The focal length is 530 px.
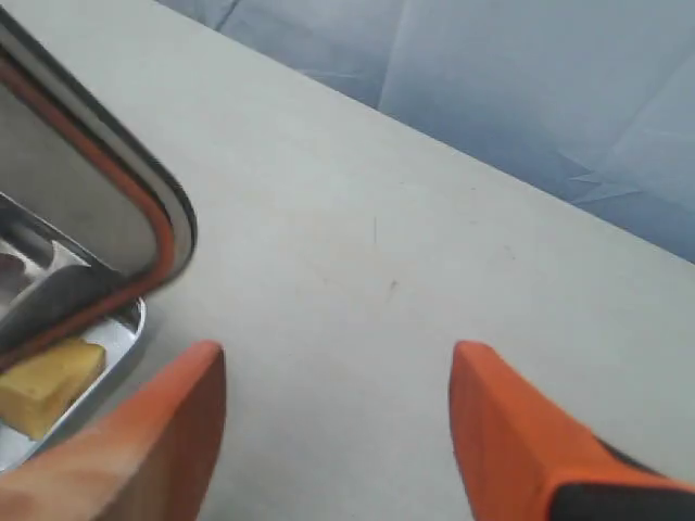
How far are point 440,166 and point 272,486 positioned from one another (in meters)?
0.337

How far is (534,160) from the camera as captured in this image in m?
0.588

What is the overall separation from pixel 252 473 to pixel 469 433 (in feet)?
1.020

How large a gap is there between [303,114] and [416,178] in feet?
0.450

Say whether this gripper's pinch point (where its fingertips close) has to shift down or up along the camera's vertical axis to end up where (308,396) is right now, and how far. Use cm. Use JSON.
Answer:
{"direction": "down", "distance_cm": 8.9}

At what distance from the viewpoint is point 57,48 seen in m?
0.562

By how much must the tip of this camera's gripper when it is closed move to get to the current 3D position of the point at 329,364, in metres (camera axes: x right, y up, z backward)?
(-0.012, -0.068, -0.304)

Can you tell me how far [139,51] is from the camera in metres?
0.577

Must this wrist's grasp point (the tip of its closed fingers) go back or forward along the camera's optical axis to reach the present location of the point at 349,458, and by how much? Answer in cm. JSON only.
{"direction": "forward", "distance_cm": 26.9}

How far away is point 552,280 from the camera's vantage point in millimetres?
495

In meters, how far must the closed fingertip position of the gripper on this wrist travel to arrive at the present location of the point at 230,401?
0.305

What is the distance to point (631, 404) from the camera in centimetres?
44.3

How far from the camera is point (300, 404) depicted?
0.405 metres

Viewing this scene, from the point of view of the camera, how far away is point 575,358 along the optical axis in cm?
45.7

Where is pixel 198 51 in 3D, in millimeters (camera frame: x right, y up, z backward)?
(-161, 204, -589)

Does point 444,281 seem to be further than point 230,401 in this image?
Yes

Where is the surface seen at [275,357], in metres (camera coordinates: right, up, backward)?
(-0.055, -0.094, -0.421)

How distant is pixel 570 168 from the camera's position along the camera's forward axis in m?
0.573

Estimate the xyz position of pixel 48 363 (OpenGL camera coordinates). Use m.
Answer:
(-0.195, -0.082, -0.354)

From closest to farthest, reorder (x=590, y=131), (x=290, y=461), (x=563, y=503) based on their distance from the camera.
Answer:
(x=563, y=503) < (x=290, y=461) < (x=590, y=131)

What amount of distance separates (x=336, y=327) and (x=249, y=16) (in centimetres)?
41.2

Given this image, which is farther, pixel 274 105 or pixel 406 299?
pixel 274 105

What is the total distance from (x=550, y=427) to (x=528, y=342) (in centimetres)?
39.9

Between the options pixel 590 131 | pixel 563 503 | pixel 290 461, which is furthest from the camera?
pixel 590 131

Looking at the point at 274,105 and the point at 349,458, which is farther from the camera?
the point at 274,105

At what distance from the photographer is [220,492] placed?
1.202 feet

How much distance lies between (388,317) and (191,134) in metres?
0.263
